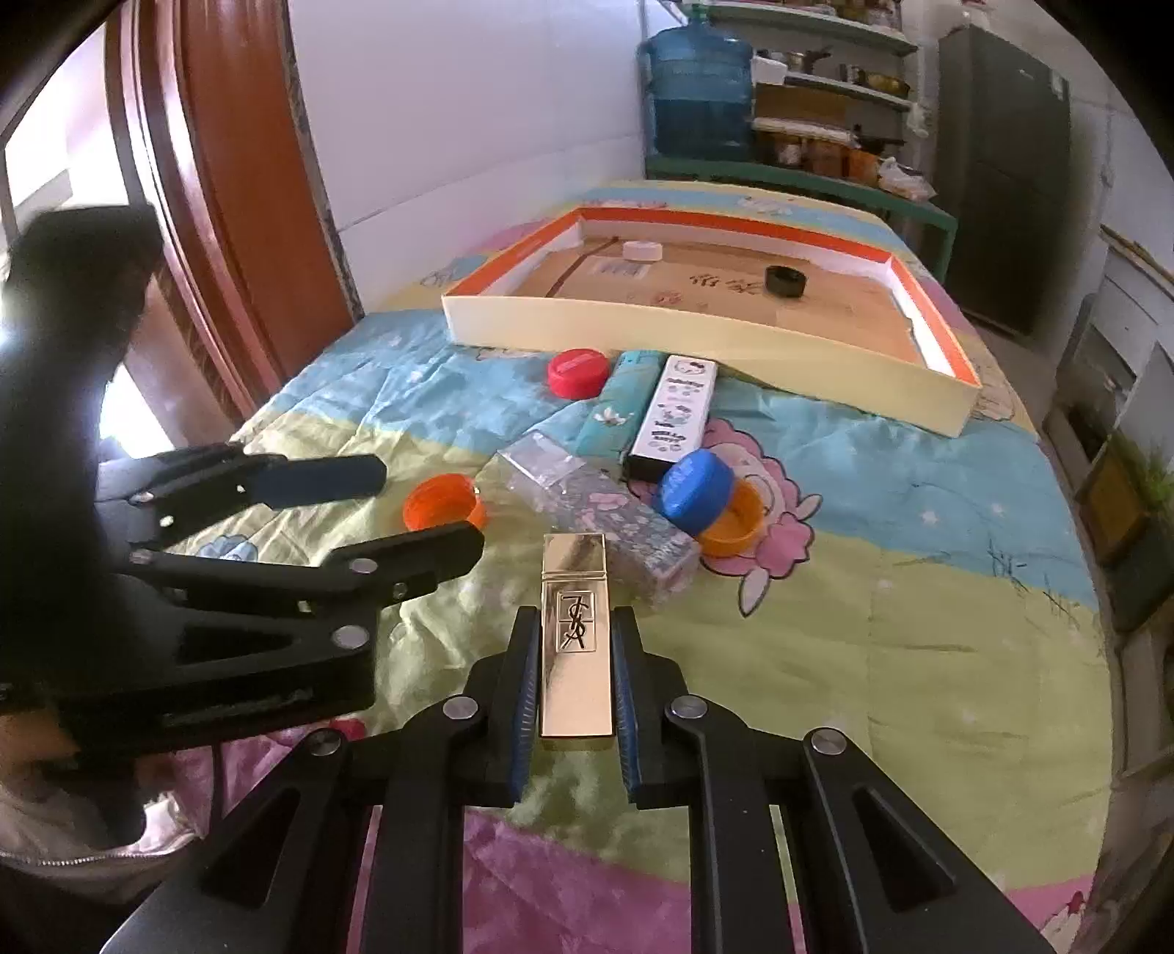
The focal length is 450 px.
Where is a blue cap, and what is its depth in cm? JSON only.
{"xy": [695, 492], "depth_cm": 13.6}
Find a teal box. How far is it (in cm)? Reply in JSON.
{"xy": [605, 439], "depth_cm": 17.6}
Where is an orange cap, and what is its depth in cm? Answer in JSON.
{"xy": [446, 498], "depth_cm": 16.7}
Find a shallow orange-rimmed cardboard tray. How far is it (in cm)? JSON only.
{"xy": [931, 392], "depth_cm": 16.5}
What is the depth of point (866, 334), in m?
0.235
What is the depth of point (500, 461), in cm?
17.1
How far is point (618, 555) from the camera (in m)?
0.134
